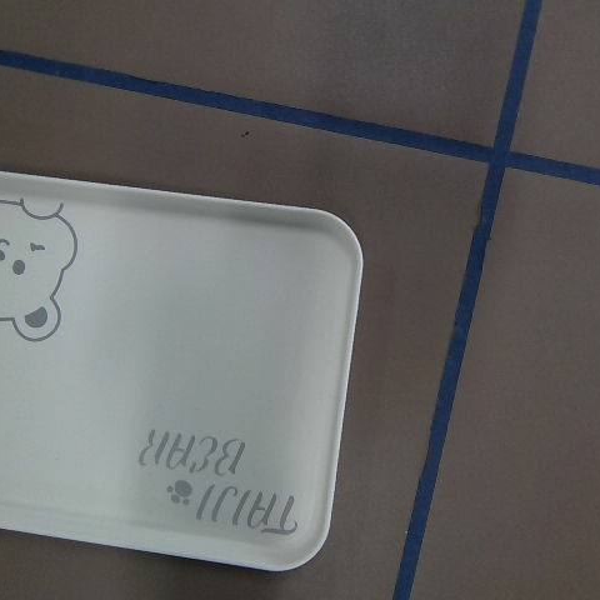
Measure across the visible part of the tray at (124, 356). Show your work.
Real size ≈ 22.4 cm
Opposite edges: (90, 541), (132, 189)
Size in pixels = √((132 − 90)² + (541 − 189)²) = 354 px
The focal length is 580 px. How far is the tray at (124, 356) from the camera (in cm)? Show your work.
Depth = focal length × real size ÷ size in pixels = 580 × 22.4 ÷ 354 = 36.7 cm
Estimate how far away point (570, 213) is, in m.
0.361
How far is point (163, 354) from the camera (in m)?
0.369
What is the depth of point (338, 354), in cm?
36.3
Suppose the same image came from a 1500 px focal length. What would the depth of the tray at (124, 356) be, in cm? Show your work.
Depth = focal length × real size ÷ size in pixels = 1500 × 22.4 ÷ 354 = 94.9 cm
